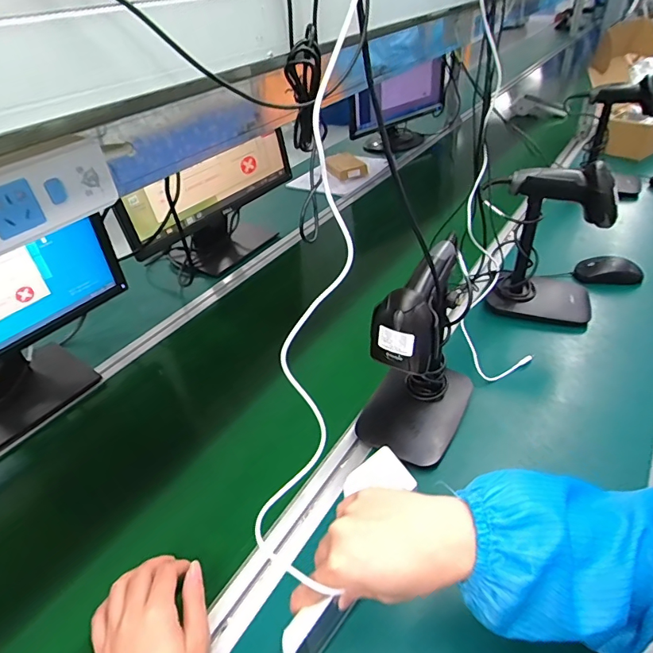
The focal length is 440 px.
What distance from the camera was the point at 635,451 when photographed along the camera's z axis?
1.902 feet

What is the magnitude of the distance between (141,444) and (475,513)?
79.5 centimetres

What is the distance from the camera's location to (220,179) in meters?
0.991

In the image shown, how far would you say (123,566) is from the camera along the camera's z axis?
2.977ft

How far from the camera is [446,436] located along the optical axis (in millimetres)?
572

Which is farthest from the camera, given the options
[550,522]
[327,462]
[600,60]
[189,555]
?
[600,60]

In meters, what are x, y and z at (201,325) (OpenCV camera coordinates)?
(-0.273, -0.003, 0.969)

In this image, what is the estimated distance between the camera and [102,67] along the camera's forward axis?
0.224m

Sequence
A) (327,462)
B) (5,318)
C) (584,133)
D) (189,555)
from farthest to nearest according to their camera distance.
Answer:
1. (584,133)
2. (189,555)
3. (5,318)
4. (327,462)

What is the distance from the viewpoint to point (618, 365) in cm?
68.3

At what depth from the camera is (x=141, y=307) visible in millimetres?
880

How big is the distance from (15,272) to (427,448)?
2.049 ft

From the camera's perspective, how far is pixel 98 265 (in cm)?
74.2

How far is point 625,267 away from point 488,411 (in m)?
0.435

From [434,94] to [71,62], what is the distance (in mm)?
1684

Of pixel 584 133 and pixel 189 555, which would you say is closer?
pixel 189 555

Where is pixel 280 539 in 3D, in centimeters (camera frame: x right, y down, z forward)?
(-5.4, 25.0, 52.2)

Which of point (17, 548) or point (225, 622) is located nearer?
point (225, 622)

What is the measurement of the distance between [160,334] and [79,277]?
0.182 m

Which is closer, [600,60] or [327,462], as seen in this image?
[327,462]

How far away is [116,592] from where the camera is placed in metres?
0.423

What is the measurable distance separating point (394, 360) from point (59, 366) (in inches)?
24.25

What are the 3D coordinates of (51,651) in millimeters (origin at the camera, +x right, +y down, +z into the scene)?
(-508, 599, 819)
